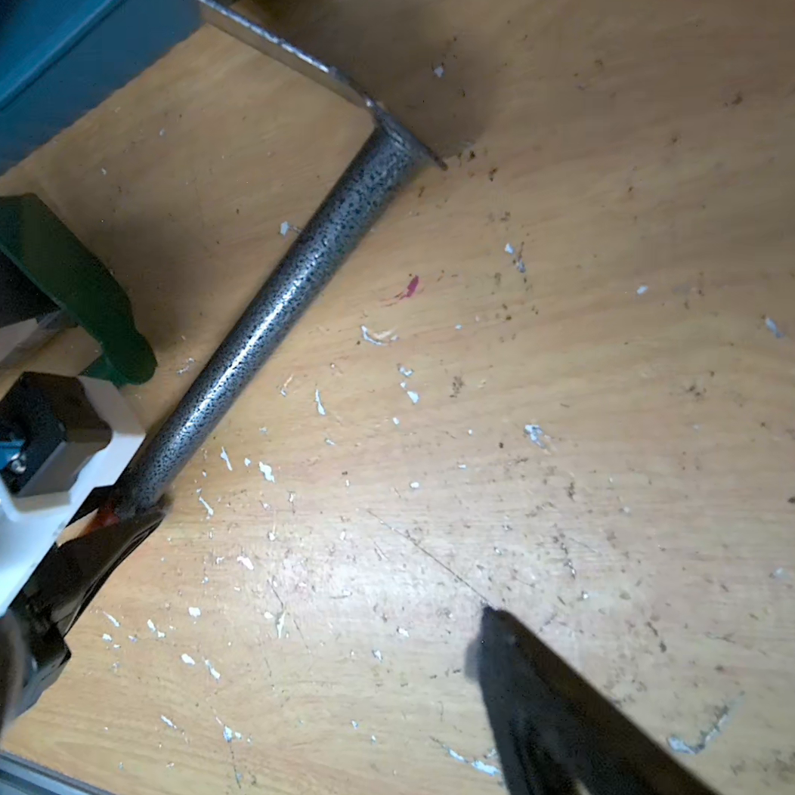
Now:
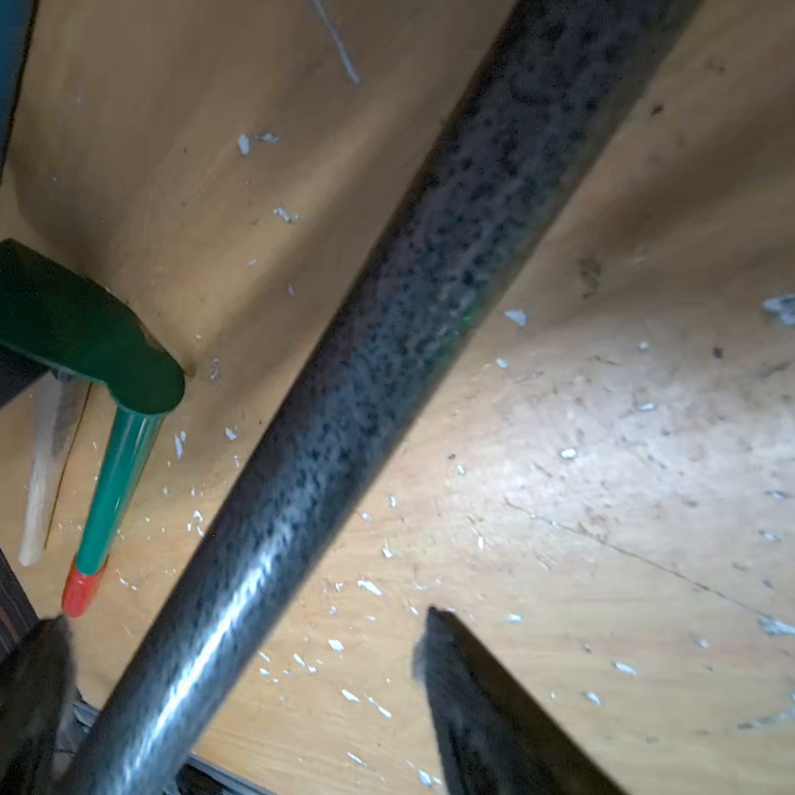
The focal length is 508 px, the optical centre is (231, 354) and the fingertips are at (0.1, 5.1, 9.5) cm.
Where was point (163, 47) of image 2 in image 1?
[252, 142]
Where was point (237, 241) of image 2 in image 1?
[247, 284]
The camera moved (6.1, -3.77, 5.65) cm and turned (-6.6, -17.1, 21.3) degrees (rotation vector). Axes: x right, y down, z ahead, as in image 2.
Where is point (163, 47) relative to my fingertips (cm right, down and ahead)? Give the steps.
Match in image 1: (252, 142)
Lens distortion: small
With the camera's turn undone = (252, 142) rotated by (6.6, 17.1, -21.3) degrees = (312, 40)
Shift in x = 312 − 163 = 149 px
Pixels from centre = 312 − 231 = 81 px
Depth = (focal length × move right − pixels from centre × move ahead) / shift = (508 × 6.1 − 81 × 5.65) / 149 = (3098.8 − 457.65) / 149 = 2641.15 / 149 = 17.7 cm
Right of the camera ≈ -2.4 cm
Down from the camera ≈ -10.0 cm
From the fingertips = (right, down, depth) − fingertips = (-2.4, -10.0, 17.7) − (0.1, 5.1, 9.5) = (-2.5, -15.1, 8.2) cm
Between the fingers? no
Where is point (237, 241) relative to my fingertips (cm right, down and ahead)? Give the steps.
Match in image 1: (247, 284)
Lens distortion: small
With the camera's turn undone = (247, 284) rotated by (6.6, 17.1, -21.3) degrees = (363, 189)
Shift in x = 363 − 237 = 126 px
Pixels from centre = 363 − 231 = 132 px
Depth = (focal length × move right − pixels from centre × move ahead) / shift = (508 × 6.1 − 132 × 5.65) / 126 = (3098.8 − 745.8) / 126 = 2353 / 126 = 18.7 cm
Right of the camera ≈ 0.2 cm
Down from the camera ≈ -3.9 cm
From the fingertips = (right, down, depth) − fingertips = (0.2, -3.9, 18.7) − (0.1, 5.1, 9.5) = (0.1, -9.0, 9.2) cm
Between the fingers? no
